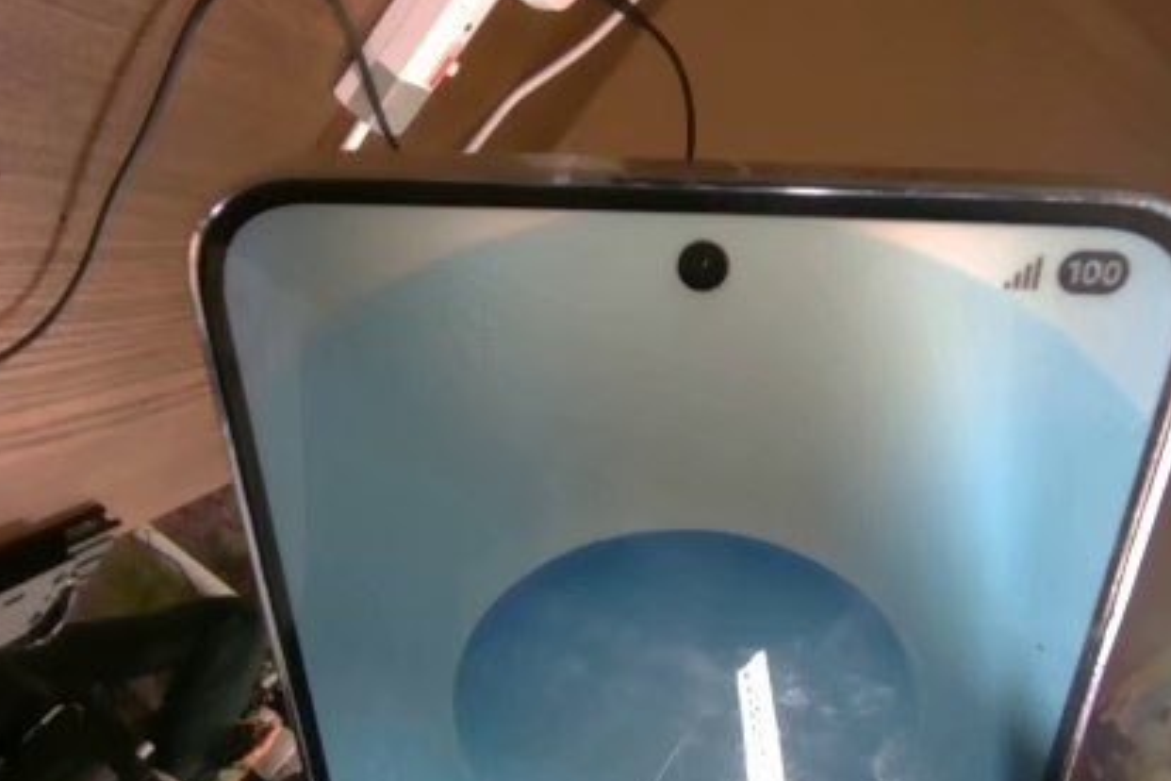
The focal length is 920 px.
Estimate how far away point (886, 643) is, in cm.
8.0
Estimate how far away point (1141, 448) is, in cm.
7.0
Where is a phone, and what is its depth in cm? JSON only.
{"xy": [708, 440], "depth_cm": 7.2}
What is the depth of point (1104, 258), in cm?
6.4
